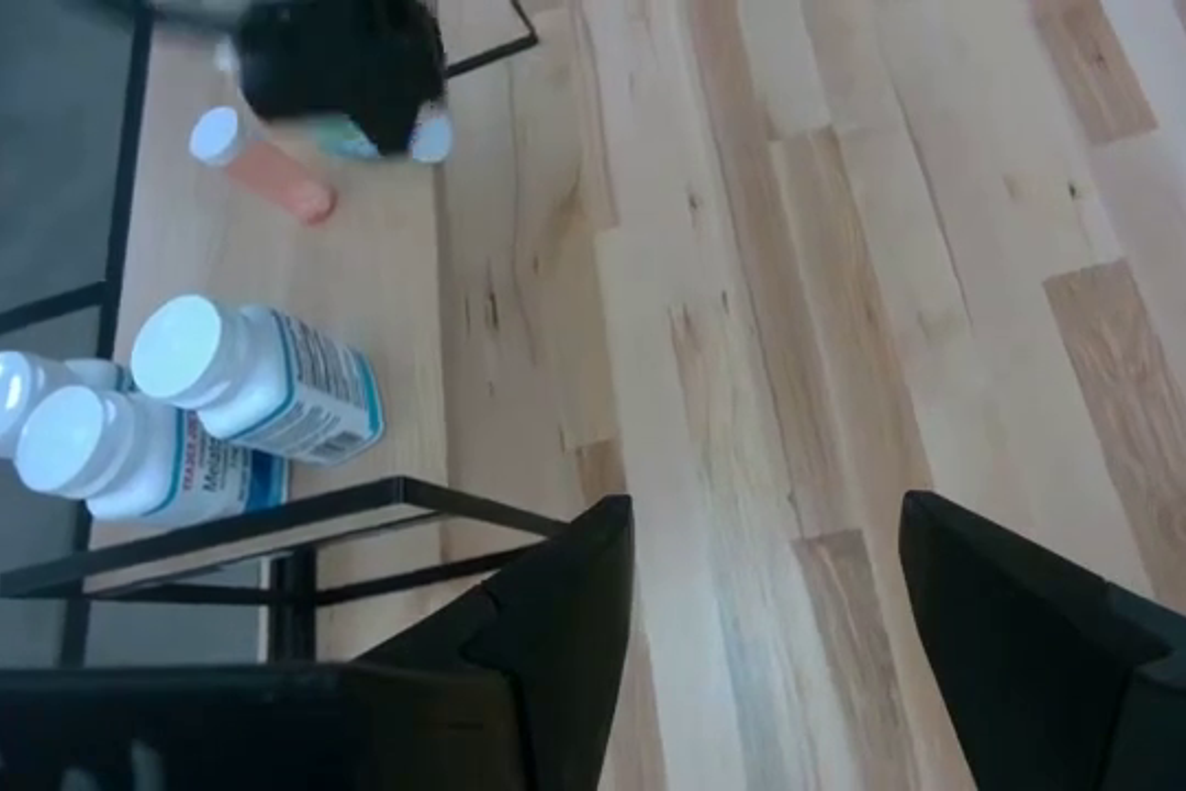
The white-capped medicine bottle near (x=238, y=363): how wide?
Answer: approx. 0.051 meters
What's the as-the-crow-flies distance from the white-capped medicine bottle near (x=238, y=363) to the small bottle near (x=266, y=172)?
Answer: approx. 0.129 meters
